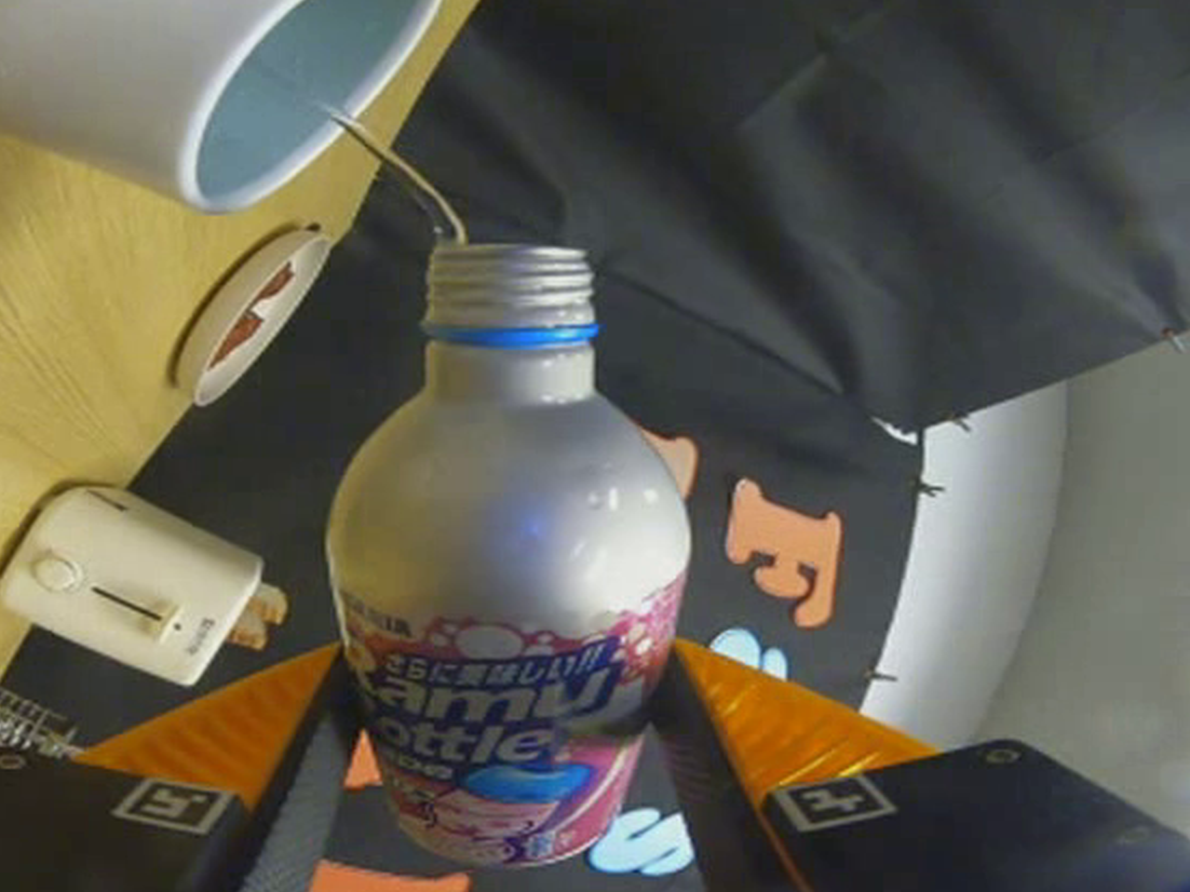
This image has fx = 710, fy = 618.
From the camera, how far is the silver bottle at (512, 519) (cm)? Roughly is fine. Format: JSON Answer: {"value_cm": 10}
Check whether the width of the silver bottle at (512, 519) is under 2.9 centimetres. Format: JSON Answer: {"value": false}
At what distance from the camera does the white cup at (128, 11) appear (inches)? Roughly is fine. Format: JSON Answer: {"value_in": 3}
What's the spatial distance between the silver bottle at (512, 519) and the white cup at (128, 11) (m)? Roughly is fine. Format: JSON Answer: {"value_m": 0.10}
